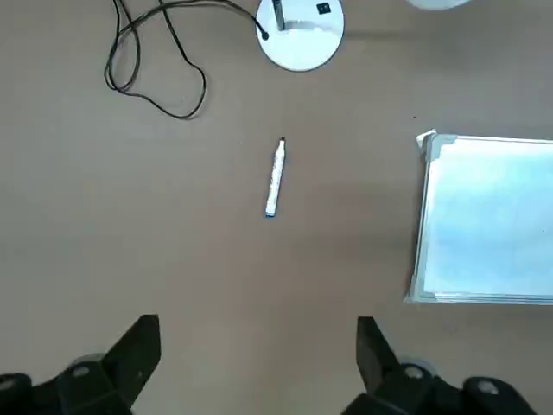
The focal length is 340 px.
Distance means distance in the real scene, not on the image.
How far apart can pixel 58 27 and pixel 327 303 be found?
0.641 m

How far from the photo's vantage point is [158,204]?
57.5cm

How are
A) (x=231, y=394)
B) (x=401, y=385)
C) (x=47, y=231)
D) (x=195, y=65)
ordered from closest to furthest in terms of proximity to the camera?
(x=401, y=385) < (x=195, y=65) < (x=47, y=231) < (x=231, y=394)

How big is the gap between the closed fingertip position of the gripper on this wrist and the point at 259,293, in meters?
0.457

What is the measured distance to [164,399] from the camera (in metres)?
0.630

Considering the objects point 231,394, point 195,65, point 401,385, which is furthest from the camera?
point 231,394

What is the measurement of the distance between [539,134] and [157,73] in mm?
650

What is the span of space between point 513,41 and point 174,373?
32.36 inches

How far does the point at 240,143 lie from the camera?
56.2cm

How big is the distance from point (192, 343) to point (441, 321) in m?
0.463

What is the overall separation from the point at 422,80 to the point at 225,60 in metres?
0.324

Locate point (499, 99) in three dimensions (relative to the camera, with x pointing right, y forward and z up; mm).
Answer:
(372, 557, 189)

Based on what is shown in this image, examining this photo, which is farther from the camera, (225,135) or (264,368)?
(264,368)

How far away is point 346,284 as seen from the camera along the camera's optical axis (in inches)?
23.72

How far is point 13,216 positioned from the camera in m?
0.573

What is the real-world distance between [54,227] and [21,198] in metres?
0.072

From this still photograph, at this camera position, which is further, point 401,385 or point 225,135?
point 225,135

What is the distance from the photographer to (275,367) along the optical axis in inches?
24.56

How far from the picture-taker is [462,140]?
0.559 meters

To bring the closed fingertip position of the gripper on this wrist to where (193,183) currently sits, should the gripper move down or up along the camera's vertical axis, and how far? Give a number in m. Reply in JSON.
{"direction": "up", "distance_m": 0.099}

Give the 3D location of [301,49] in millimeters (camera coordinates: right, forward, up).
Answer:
(37, 533, 259)

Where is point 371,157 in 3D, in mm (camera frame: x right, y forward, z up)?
(158, 569, 93)

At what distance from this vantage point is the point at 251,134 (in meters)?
0.560

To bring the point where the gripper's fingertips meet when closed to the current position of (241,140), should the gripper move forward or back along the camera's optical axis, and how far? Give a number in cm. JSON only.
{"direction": "forward", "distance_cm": 40.5}

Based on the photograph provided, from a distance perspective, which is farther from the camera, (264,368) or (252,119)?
(264,368)

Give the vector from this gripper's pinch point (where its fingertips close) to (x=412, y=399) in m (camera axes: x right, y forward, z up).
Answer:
(0.042, -0.072, 0.004)

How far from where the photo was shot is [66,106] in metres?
0.547
